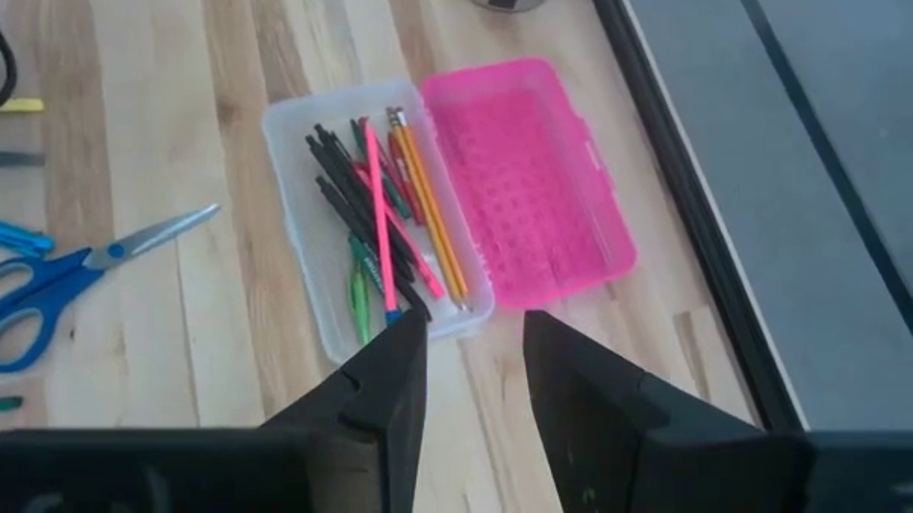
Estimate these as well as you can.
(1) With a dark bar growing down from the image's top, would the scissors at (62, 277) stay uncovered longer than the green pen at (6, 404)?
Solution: no
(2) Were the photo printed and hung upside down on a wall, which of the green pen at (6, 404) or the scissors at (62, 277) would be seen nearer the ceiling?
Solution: the green pen
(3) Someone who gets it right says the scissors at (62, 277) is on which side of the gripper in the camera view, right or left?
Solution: left
